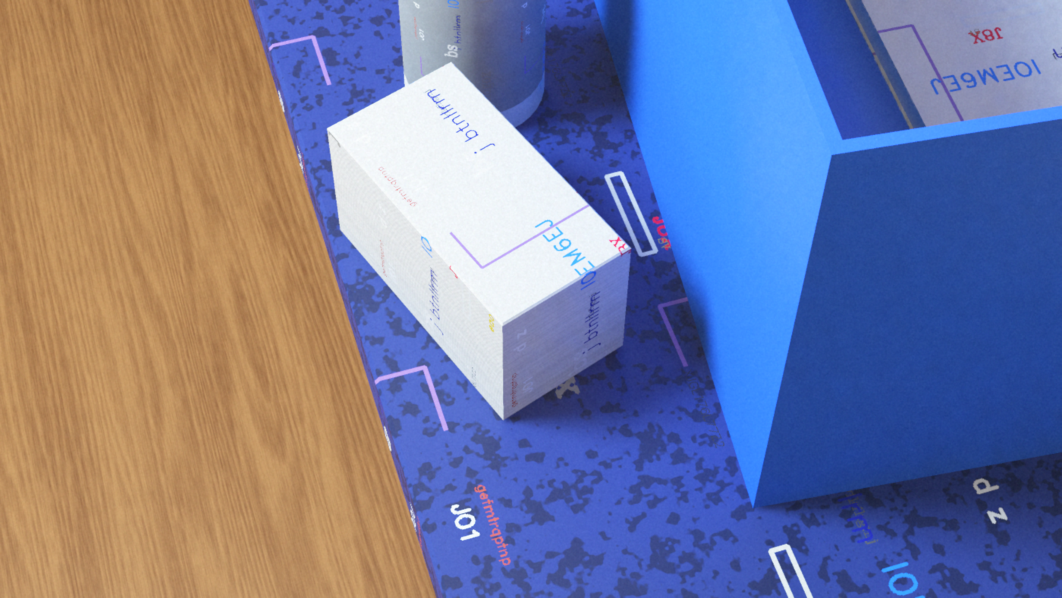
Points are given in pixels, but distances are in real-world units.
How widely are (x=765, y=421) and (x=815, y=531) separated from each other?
64 mm

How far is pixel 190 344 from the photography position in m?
1.88

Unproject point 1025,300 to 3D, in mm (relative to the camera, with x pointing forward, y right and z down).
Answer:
(635, 174, 0)

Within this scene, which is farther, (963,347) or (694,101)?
(694,101)

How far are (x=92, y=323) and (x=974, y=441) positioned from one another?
4.410 feet

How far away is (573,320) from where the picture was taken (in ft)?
2.37

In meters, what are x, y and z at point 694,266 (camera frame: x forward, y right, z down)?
(0.758, 0.069, -0.014)

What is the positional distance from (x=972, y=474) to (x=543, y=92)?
268 mm

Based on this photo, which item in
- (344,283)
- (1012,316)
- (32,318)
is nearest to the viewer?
(1012,316)

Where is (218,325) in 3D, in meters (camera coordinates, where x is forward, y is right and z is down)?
(1.898, -0.329, 0.027)

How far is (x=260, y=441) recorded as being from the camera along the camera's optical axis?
181.7cm

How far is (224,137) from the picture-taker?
204.7 centimetres

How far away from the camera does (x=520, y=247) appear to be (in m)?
0.71

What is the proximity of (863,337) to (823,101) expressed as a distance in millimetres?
111

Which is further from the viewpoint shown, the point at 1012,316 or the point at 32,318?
the point at 32,318

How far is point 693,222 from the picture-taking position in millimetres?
745

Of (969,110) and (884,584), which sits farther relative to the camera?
(969,110)

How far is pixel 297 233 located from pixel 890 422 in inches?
52.94

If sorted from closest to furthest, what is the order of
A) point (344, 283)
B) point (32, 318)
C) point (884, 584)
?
point (884, 584) → point (344, 283) → point (32, 318)

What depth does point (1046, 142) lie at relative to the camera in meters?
0.56

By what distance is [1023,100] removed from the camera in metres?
0.82

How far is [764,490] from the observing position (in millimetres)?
712

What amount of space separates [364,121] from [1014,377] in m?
0.28
